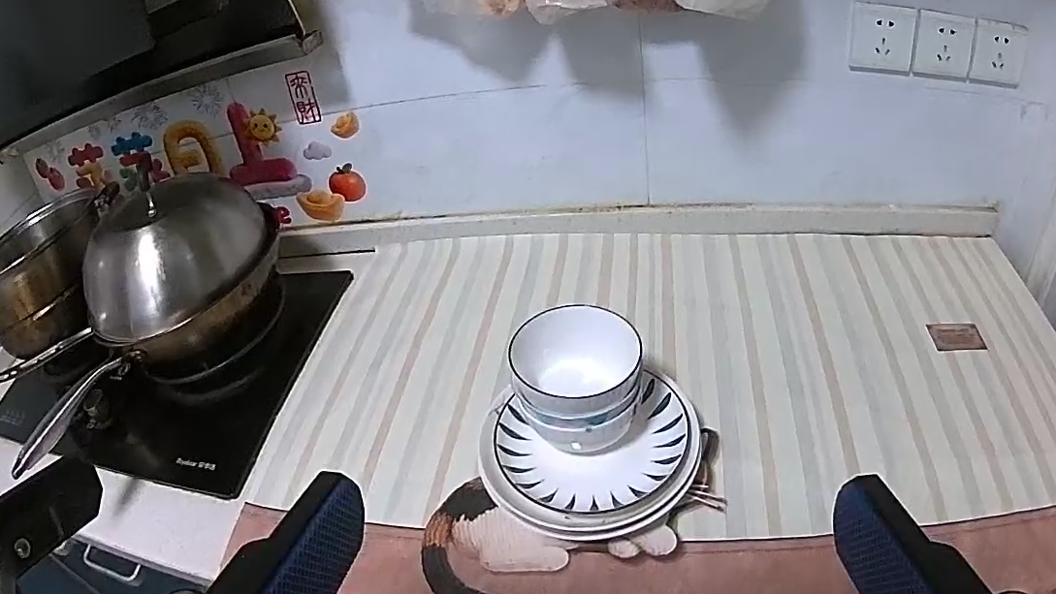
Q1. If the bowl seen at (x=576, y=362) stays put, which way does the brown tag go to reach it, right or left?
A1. left

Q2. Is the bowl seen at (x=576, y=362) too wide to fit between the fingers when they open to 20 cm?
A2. no

